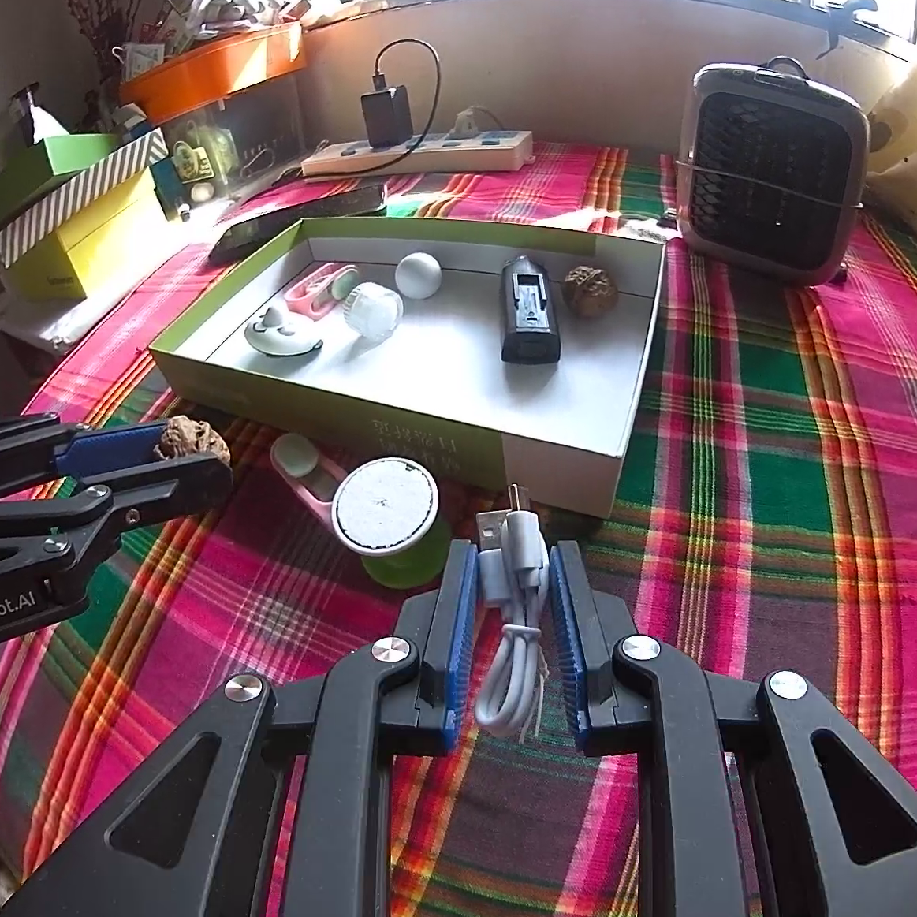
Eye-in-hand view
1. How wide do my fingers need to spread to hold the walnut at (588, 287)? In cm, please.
My estimate is 2.7 centimeters.
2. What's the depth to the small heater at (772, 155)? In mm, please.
I'd estimate 214 millimeters.
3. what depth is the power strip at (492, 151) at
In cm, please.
40.8 centimeters from the camera.
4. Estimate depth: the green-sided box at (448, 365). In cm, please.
Around 22.6 centimeters.
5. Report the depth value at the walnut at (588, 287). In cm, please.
Close to 22.6 centimeters.
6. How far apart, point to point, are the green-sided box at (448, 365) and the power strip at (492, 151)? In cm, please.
I get 29.9 centimeters.
